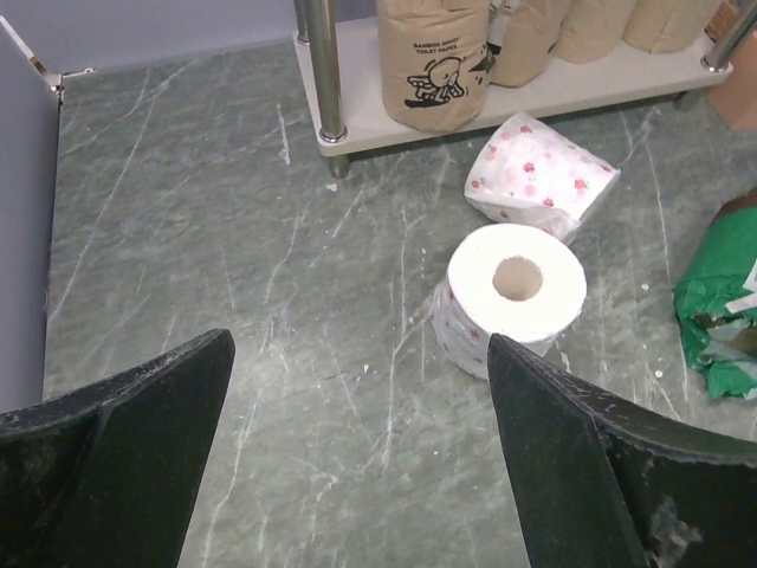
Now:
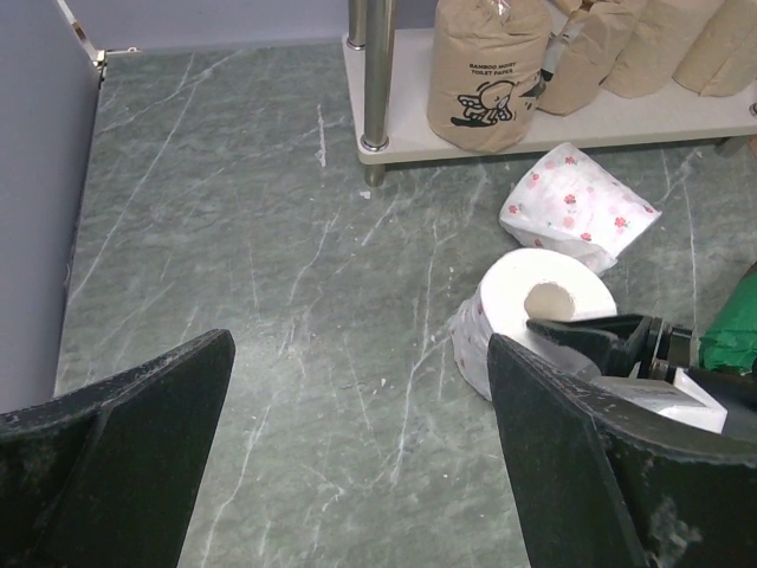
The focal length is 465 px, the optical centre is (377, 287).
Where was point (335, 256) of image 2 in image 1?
[307, 250]
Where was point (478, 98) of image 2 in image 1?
[427, 78]
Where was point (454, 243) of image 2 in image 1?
[424, 224]
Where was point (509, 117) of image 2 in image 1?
[461, 93]
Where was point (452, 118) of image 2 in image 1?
[405, 101]
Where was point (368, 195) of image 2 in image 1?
[335, 188]
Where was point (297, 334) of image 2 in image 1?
[277, 331]
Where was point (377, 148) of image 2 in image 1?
[337, 139]
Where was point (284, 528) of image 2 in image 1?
[281, 521]
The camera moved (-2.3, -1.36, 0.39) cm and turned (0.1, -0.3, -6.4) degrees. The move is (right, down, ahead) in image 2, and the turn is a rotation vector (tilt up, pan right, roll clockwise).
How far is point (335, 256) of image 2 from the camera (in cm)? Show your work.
Same point in image 1: (307, 250)
Lens distortion: small
Corrected for the turn = (307, 250) rotated by (-0.1, 0.3, 6.4) degrees = (314, 243)
Parallax in x = 314 - 335 = -21 px
Pixels from centre = 314 - 377 = -63 px
Depth = (focal length · move right - pixels from centre · move ahead) / parallax = (465 · (-2.3) - (-63) · 0.39) / (-21) = (-1069.5 - (-24.57)) / (-21) = -1044.93 / (-21) = 49.8 cm
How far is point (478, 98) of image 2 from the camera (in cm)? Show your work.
Same point in image 1: (427, 78)
Lens distortion: small
Corrected for the turn = (427, 78) rotated by (-0.1, 0.3, 6.4) degrees = (452, 86)
Parallax in x = 452 - 478 = -26 px
Pixels from centre = 452 - 377 = 75 px
Depth = (focal length · move right - pixels from centre · move ahead) / parallax = (465 · (-2.3) - 75 · 0.39) / (-26) = (-1069.5 - 29.25) / (-26) = -1098.75 / (-26) = 42.3 cm
